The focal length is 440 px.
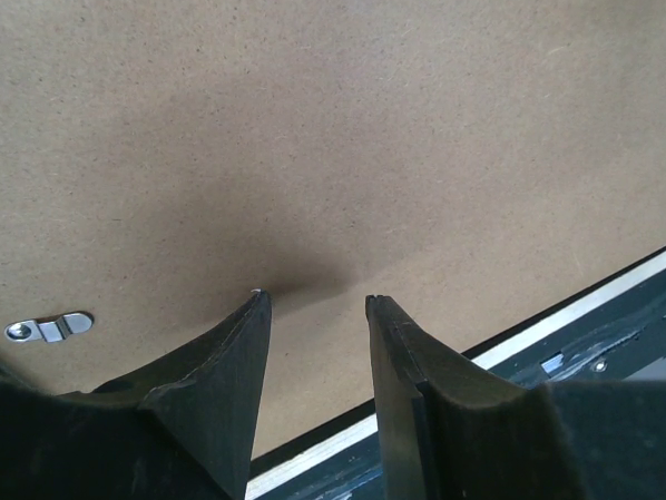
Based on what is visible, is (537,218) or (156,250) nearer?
(156,250)

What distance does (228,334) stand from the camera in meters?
0.104

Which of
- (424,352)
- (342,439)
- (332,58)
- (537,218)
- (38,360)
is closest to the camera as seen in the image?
(424,352)

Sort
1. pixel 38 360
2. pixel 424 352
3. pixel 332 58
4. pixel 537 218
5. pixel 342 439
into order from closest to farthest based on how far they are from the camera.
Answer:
pixel 424 352 < pixel 332 58 < pixel 38 360 < pixel 537 218 < pixel 342 439

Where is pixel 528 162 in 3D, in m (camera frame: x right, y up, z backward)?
(0.072, 0.033, -0.159)

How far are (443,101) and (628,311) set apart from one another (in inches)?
9.23

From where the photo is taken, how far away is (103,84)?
0.103m

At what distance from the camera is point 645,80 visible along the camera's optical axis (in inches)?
6.19

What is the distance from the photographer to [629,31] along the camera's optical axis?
143 millimetres

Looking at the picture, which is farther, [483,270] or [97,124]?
[483,270]

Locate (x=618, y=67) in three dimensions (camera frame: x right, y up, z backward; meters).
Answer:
(0.100, 0.064, -0.150)

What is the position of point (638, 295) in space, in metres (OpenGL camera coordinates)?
(0.198, -0.030, -0.275)

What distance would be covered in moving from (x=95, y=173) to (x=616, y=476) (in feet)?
0.398

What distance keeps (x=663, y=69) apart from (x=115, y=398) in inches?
7.91

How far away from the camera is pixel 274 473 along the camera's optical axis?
20.0 cm

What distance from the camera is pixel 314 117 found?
124 mm

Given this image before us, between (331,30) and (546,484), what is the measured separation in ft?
0.361

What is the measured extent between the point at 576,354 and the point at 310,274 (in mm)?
225

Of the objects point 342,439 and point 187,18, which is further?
point 342,439

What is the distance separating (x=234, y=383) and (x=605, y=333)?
282 millimetres

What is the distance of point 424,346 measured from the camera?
0.316ft

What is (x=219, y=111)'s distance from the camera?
115 mm

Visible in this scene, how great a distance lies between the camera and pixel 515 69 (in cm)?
13.6
